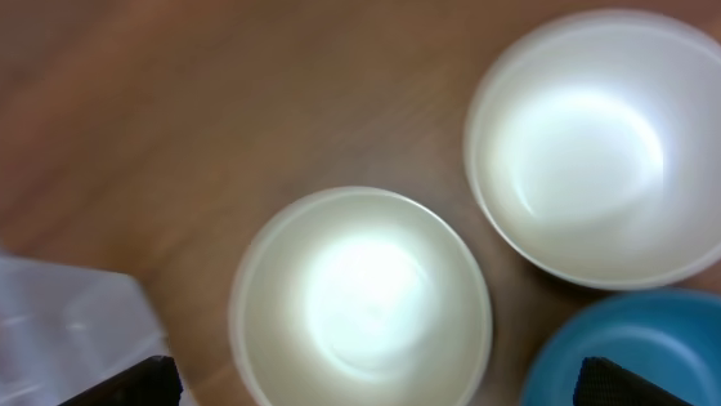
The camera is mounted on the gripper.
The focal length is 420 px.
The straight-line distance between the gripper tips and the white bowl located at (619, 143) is 298 millimetres.
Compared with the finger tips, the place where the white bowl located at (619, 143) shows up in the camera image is higher.
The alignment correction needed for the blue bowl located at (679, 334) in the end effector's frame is 210 millimetres to the right and 113 millimetres down.
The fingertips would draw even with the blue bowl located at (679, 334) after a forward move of 157 millimetres.
